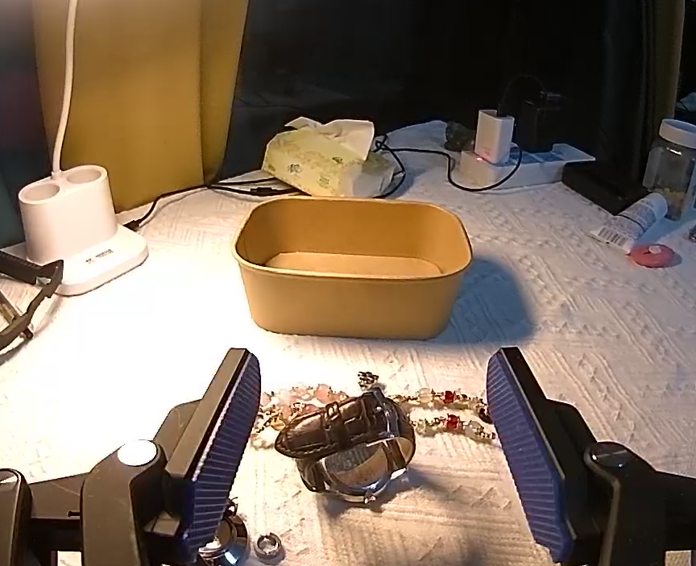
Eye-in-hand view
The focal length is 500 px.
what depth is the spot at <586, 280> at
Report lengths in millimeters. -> 406 mm
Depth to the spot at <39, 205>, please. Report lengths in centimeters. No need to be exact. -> 35 cm
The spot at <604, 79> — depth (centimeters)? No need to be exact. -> 93 cm
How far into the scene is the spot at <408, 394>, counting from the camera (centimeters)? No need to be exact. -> 30 cm
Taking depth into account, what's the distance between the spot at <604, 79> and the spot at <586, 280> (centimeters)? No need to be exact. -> 78 cm
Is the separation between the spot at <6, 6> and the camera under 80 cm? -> yes
